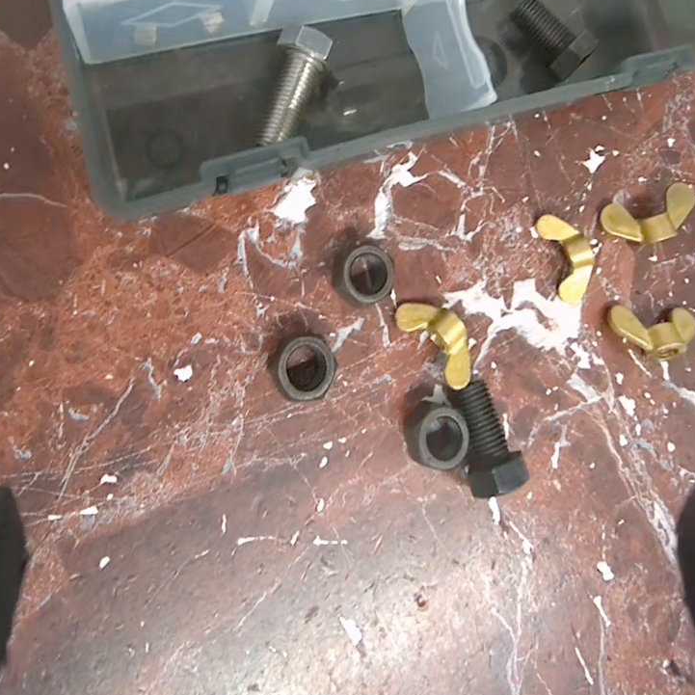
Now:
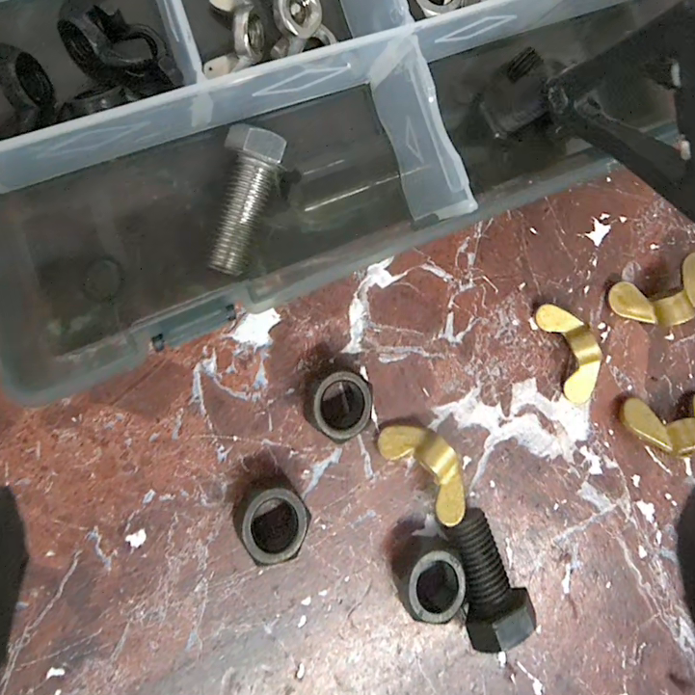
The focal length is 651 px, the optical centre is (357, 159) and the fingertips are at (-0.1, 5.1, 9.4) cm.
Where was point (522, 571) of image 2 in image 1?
[517, 443]
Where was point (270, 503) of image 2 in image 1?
[301, 352]
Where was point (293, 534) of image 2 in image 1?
[322, 377]
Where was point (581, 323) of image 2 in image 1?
[577, 232]
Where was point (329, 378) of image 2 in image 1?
[357, 250]
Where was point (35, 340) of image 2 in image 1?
[112, 181]
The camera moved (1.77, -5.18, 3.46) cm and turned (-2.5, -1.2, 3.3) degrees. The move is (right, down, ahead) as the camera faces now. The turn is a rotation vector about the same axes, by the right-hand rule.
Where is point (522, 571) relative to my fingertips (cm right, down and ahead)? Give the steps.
In image 1: (517, 443)
Lens distortion: small
Without the rotation = (517, 443) rotated by (2.5, 1.2, -3.3) degrees = (544, 401)
Disparity in y = 401 − 571 = -170 px
Pixels from centre = 401 − 159 = 242 px
Depth = (focal length × move down − pixels from centre × move ahead) ÷ disparity = (651 × (-5.18) − 242 × 3.46) ÷ (-170) = (-3372.18 − 837.32) ÷ (-170) = -4209.5 ÷ (-170) = 24.8 cm
Right of the camera ≈ 6.3 cm
Down from the camera ≈ 14.7 cm
Offset = (right, down, depth) − fingertips = (6.3, 14.7, 24.8) − (-0.1, 5.1, 9.4) = (6.4, 9.6, 15.4) cm
If I closed now, would that point be between the fingertips? no
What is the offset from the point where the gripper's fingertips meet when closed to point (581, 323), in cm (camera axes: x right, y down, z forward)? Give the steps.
In image 1: (577, 232)
Lens distortion: small
Without the rotation = (577, 232) rotated by (2.5, 1.2, -3.3) degrees = (595, 191)
Disparity in y = 191 − 323 = -132 px
Pixels from centre = 191 − 159 = 32 px
Depth = (focal length × move down − pixels from centre × move ahead) ÷ disparity = (651 × (-5.18) − 32 × 3.46) ÷ (-132) = (-3372.18 − 110.72) ÷ (-132) = -3482.9 ÷ (-132) = 26.4 cm
Right of the camera ≈ 9.1 cm
Down from the camera ≈ 6.2 cm
Offset = (right, down, depth) − fingertips = (9.1, 6.2, 26.4) − (-0.1, 5.1, 9.4) = (9.2, 1.1, 17.0) cm
If I closed now, would that point be between the fingertips? no
